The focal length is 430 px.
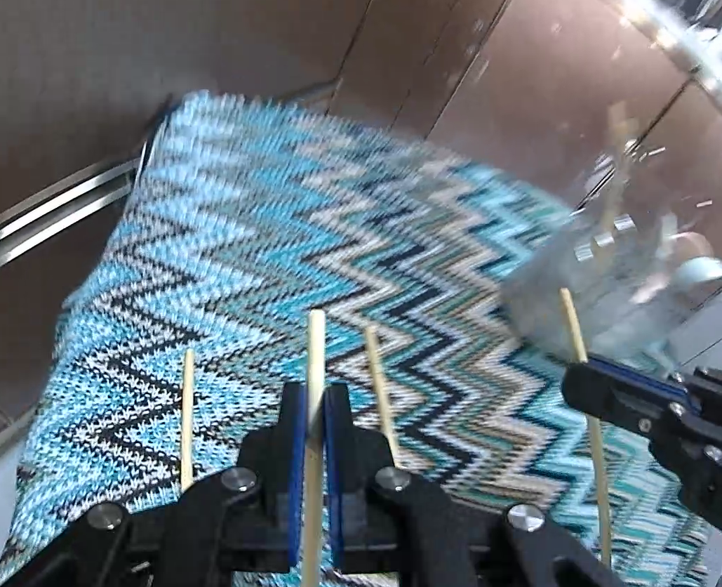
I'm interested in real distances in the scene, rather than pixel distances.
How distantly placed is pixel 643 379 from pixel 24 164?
397 millimetres

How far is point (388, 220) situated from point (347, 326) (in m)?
0.108

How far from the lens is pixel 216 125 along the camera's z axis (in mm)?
331

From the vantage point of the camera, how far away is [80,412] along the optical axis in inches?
7.15

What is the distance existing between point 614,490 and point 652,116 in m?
0.880

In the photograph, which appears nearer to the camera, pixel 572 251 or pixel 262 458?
pixel 262 458

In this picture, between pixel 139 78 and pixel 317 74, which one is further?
pixel 317 74

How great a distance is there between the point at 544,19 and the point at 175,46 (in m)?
0.891

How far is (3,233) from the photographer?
251 millimetres

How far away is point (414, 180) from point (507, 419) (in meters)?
0.222

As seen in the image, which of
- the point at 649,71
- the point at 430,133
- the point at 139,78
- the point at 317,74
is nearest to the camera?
the point at 139,78

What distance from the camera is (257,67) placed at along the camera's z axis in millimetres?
388

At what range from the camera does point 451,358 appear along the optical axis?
0.294m

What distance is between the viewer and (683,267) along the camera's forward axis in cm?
26.4

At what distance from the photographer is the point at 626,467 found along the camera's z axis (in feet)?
1.001

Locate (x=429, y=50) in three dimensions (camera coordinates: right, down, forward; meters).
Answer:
(0.139, -0.451, 0.710)

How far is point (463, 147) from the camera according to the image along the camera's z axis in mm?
1116

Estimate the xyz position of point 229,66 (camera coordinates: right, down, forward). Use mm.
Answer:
(-120, -214, 352)

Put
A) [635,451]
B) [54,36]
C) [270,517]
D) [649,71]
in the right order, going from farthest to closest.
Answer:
[649,71], [635,451], [54,36], [270,517]

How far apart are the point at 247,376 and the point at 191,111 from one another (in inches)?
9.43

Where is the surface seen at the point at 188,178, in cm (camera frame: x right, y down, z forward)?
(-12.6, -8.5, 29.1)

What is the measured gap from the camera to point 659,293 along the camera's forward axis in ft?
0.913

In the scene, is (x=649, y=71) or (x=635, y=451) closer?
(x=635, y=451)
